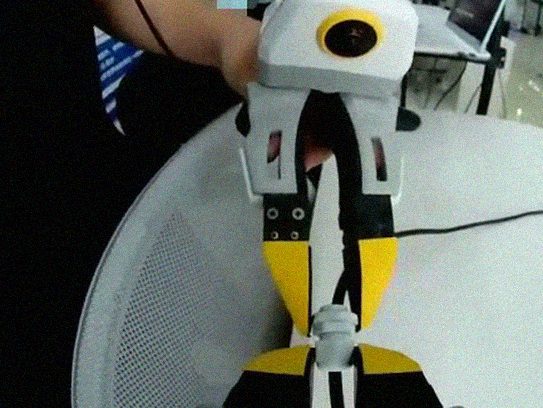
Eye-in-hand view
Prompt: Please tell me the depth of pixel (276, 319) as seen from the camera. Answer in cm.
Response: 27.7 cm.

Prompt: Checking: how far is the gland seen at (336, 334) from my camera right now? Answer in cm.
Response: 10.7 cm.

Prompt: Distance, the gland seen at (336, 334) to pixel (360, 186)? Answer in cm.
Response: 7.3 cm.

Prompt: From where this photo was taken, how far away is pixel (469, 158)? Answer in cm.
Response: 35.6 cm.

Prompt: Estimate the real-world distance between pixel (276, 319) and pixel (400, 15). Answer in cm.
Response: 29.0 cm.

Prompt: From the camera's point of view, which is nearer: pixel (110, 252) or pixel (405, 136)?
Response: Pixel (110, 252).

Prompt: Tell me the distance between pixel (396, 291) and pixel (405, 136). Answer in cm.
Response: 30.4 cm.

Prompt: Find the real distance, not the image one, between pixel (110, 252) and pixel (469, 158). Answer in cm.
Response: 51.2 cm.

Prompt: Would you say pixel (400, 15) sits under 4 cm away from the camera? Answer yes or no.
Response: No.

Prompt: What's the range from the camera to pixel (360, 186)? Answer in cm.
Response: 12.6 cm.

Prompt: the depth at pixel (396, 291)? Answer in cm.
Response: 25.2 cm.

